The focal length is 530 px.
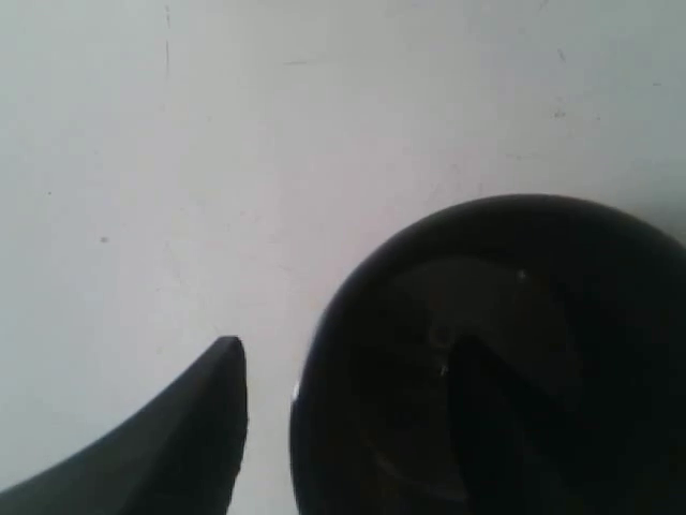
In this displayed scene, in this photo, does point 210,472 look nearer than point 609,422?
Yes

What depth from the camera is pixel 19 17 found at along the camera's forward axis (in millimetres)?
185

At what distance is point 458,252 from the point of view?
0.513 ft

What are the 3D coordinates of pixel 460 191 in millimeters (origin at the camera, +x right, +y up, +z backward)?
(38, 14, -169)

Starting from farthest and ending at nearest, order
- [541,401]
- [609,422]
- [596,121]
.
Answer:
1. [596,121]
2. [609,422]
3. [541,401]

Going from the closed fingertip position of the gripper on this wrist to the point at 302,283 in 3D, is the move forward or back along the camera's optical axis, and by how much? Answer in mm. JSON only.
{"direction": "forward", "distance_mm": 47}

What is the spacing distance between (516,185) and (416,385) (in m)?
0.070

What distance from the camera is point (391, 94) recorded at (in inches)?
6.88

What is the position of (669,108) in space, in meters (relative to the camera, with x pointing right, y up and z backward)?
(0.105, 0.040, -0.170)

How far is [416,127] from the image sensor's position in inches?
6.81

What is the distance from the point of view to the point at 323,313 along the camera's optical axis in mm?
164

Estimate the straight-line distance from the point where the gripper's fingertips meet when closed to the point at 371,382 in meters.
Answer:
0.042

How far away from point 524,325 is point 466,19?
0.101m

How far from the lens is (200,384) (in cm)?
9.3

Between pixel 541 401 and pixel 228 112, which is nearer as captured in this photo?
pixel 541 401

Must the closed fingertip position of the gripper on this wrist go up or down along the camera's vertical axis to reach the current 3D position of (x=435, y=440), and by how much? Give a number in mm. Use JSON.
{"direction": "down", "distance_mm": 29}

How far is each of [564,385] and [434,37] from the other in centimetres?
11.8

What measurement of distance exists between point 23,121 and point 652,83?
208mm

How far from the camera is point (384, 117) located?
17.4cm

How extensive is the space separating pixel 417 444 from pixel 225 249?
0.084m

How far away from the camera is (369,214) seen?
16.9 cm

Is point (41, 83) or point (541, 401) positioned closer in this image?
point (541, 401)

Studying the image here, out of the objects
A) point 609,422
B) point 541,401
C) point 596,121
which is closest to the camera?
point 541,401

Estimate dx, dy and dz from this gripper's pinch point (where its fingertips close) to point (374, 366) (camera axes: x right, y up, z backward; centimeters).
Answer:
(0.8, -0.8, -3.9)

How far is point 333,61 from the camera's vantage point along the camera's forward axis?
177 mm

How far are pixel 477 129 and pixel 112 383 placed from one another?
0.462 feet

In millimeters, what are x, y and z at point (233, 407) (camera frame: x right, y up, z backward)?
(-22, -34, -105)
